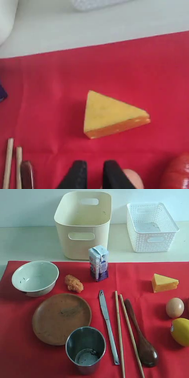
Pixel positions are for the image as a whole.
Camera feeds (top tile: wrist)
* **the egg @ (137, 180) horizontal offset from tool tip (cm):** right 4.2
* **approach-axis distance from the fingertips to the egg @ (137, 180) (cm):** 9.5
